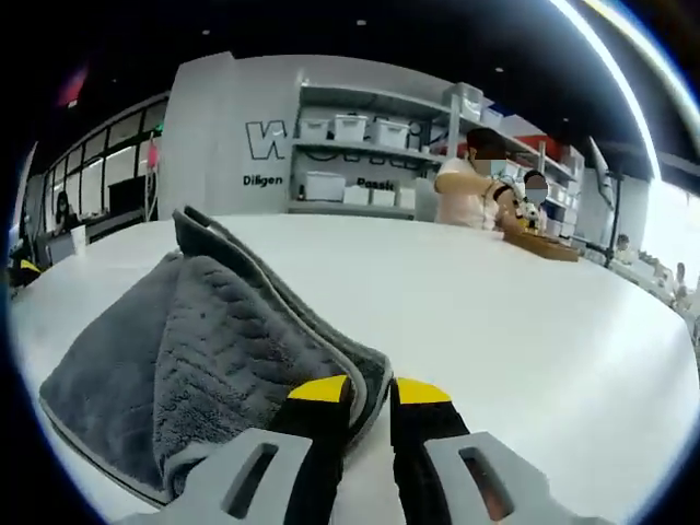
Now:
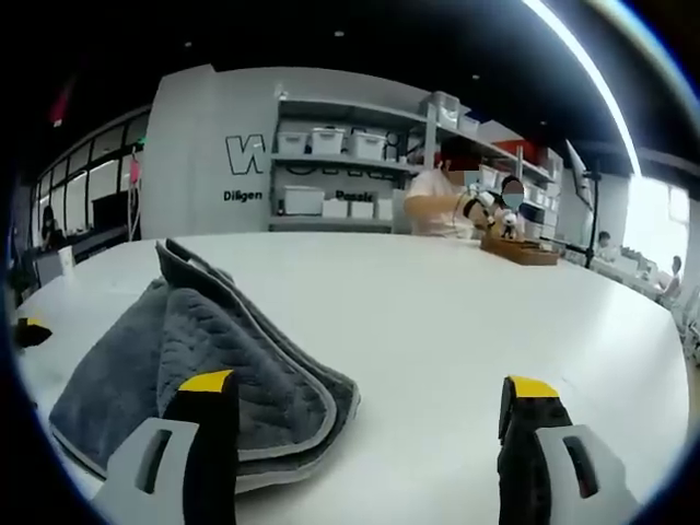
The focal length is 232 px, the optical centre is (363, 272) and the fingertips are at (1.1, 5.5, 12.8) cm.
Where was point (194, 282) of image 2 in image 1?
[211, 250]
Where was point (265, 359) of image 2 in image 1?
[286, 331]
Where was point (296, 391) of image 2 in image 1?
[321, 368]
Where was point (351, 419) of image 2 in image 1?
[382, 400]
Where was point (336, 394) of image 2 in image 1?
[365, 372]
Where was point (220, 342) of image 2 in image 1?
[237, 312]
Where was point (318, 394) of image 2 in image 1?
[346, 372]
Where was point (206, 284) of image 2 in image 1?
[224, 252]
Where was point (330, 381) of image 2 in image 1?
[359, 357]
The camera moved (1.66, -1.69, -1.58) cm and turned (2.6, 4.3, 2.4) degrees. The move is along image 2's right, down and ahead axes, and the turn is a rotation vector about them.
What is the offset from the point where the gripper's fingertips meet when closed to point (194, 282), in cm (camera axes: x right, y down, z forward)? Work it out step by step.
In image 1: (211, 250)
Lens distortion: too large to triangulate
Estimated depth ≈ 22.3 cm
Right of the camera ≈ -20.2 cm
Down from the camera ≈ 1.2 cm
Offset = (right, down, depth) - fingertips = (-20.2, 1.2, 22.3) - (1.1, 5.5, 12.8) = (-21.3, -4.3, 9.5) cm
Would closing now pinch that exact spot? no
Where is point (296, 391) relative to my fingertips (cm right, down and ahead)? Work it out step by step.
In image 1: (321, 368)
Lens distortion: too large to triangulate
Estimated depth ≈ 15.8 cm
Right of the camera ≈ -5.2 cm
Down from the camera ≈ 9.2 cm
Offset = (right, down, depth) - fingertips = (-5.2, 9.2, 15.8) - (1.1, 5.5, 12.8) = (-6.3, 3.7, 3.0) cm
Would closing now pinch that exact spot? no
